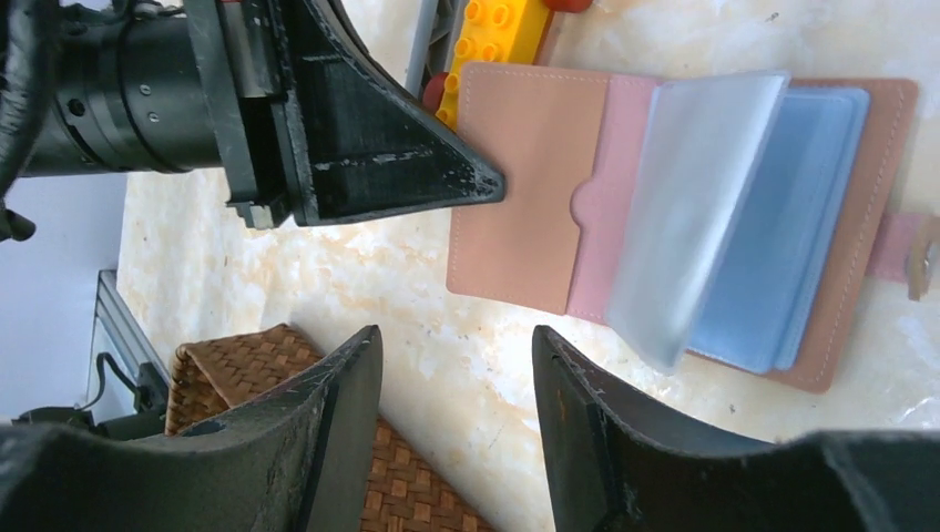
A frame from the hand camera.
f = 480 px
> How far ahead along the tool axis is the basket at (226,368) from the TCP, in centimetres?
6.8 cm
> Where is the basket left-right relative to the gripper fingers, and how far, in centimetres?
Left: 15.1 cm
